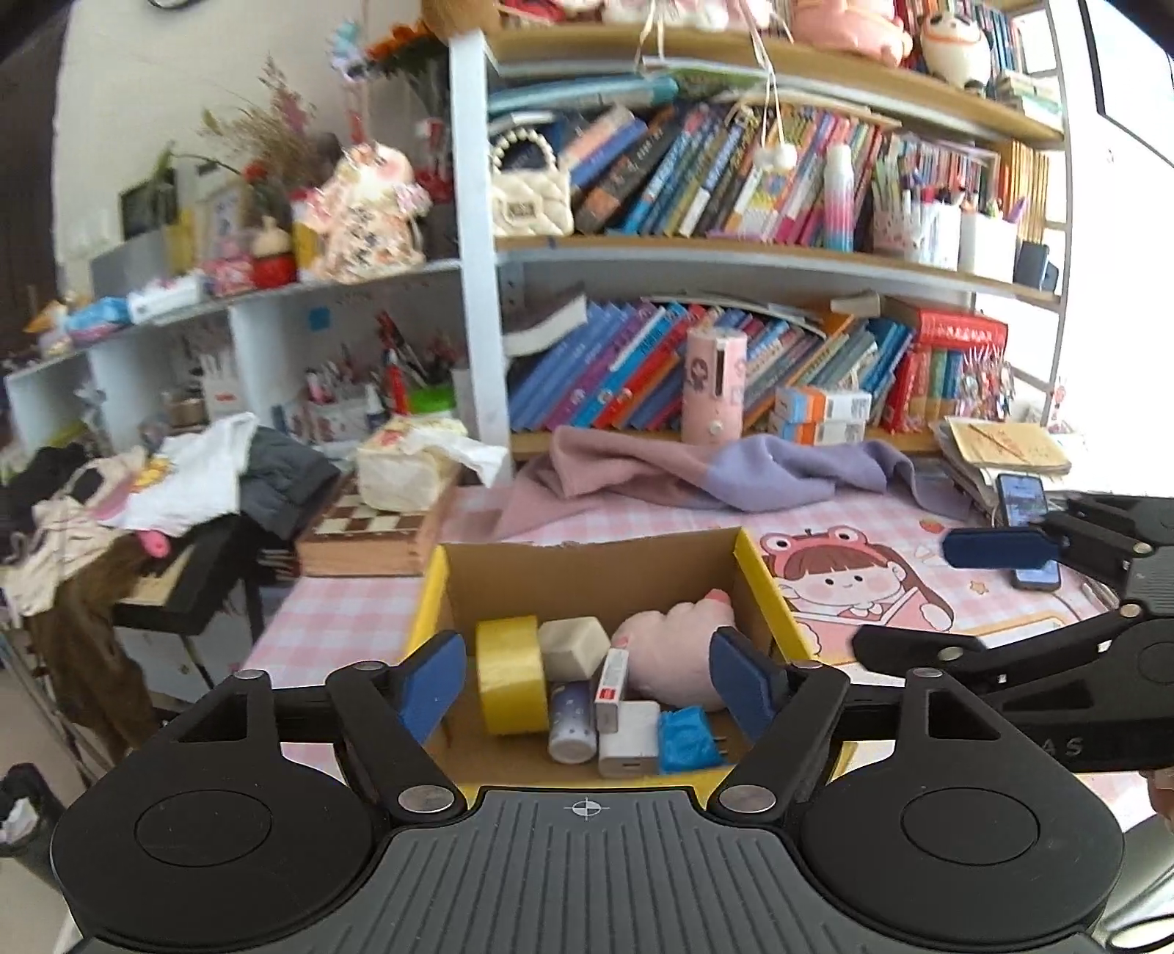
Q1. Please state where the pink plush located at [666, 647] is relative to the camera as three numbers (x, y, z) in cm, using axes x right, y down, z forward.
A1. 5.5, 10.1, 38.6

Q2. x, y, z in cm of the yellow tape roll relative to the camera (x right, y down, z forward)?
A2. -5.1, 11.5, 34.2

